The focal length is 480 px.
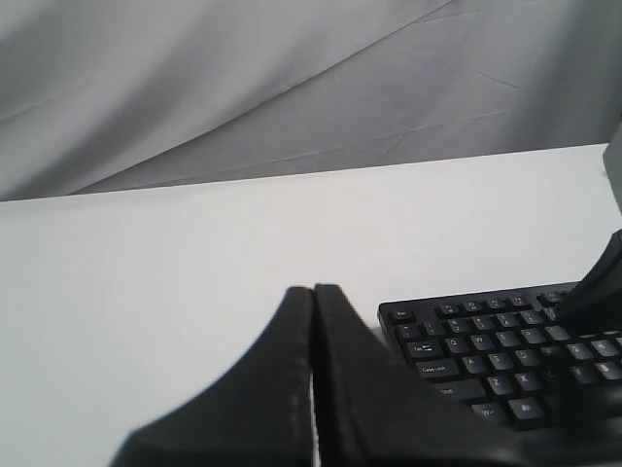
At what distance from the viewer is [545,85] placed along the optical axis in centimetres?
102.2

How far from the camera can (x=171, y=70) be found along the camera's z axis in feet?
2.935

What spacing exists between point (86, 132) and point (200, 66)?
0.819 feet

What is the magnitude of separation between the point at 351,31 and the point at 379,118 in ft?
0.634

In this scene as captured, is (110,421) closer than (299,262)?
Yes

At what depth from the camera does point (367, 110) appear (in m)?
1.017

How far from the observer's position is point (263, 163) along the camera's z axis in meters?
1.038

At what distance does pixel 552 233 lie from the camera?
49.4 cm

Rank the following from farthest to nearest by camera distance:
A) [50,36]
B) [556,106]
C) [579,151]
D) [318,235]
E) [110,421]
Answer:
[556,106], [50,36], [579,151], [318,235], [110,421]

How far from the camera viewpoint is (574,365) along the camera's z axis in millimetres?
325

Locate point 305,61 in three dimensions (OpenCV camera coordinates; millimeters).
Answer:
(-7, -293, 937)

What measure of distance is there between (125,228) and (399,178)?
0.327m

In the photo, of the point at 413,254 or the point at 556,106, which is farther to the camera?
the point at 556,106

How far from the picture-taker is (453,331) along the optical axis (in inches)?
13.54

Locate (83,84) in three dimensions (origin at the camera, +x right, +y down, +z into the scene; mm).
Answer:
(-406, -229, 868)

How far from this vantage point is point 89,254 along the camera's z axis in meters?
0.489

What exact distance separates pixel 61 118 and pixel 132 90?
13.7 cm

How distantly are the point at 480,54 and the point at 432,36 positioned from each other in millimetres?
112

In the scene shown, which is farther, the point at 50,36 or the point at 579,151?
the point at 50,36

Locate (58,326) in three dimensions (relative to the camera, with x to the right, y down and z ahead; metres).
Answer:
(-0.210, 0.096, 0.404)

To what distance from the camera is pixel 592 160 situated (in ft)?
2.049

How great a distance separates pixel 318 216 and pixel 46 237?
292 millimetres

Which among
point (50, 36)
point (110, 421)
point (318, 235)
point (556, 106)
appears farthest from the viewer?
point (556, 106)
